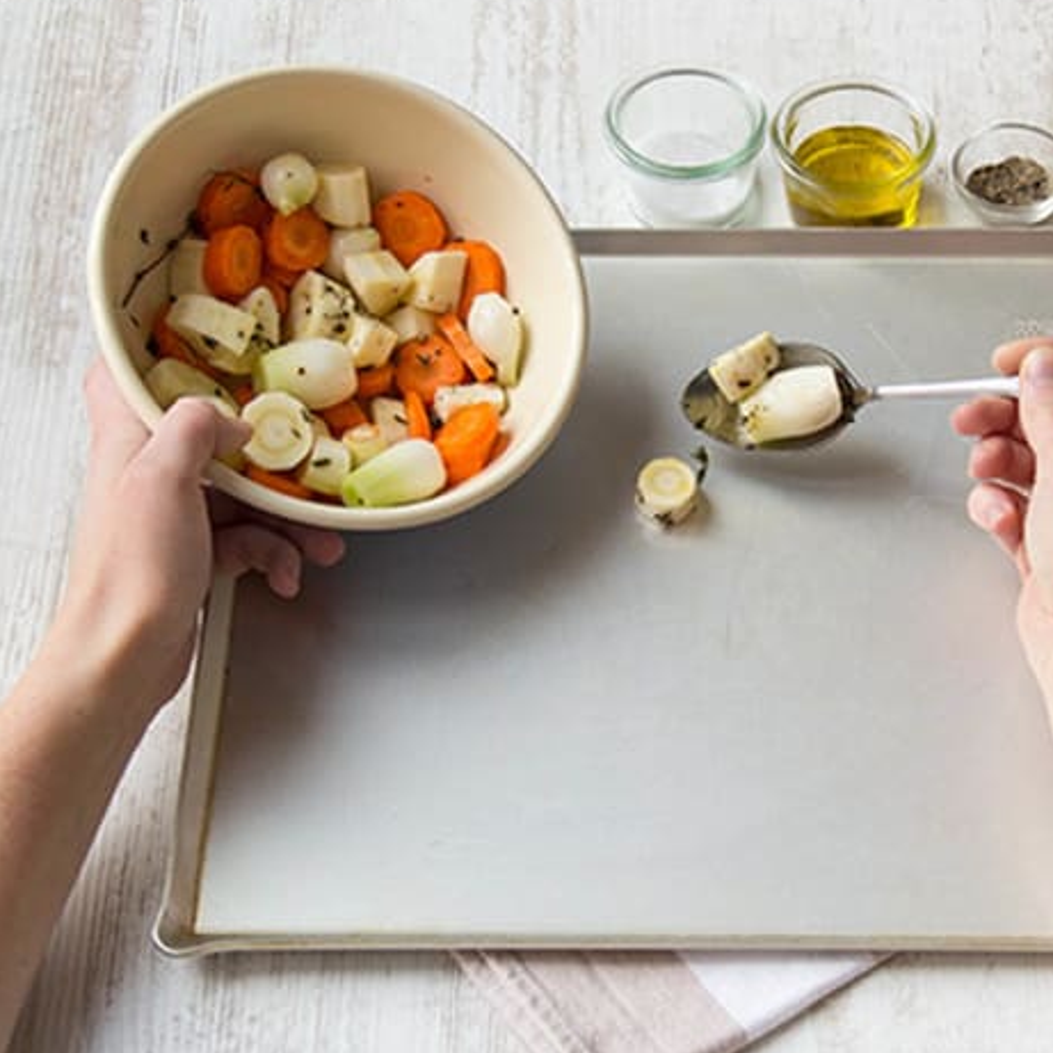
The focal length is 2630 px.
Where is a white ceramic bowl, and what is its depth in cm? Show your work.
Location: (389, 161)
Opposite edges: (124, 156), (585, 330)
Span in the image = √((585 - 124)² + (330 - 156)²) = 493 px
True span ≈ 21.8 cm
Distance from the camera = focal length × true span / span in the image = 2630 × 21.8 / 493 = 116.3 cm
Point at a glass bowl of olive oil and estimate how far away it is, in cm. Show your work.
Location: (853, 154)
Opposite edges: (773, 133), (923, 172)
Span in the image = √((923 - 773)² + (172 - 133)²) = 155 px
True span ≈ 7.5 cm
Distance from the camera = focal length × true span / span in the image = 2630 × 7.5 / 155 = 127.3 cm
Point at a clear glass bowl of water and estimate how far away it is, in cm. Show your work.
Location: (686, 145)
Opposite edges: (663, 69), (711, 227)
Span in the image = √((711 - 663)² + (227 - 69)²) = 165 px
True span ≈ 8.0 cm
Distance from the camera = focal length × true span / span in the image = 2630 × 8.0 / 165 = 127.5 cm
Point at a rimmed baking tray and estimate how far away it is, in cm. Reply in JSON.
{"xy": [674, 656], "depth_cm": 115.5}
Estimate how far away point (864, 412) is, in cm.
121.8
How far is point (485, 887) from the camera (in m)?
1.10
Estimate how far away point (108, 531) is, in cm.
108.6
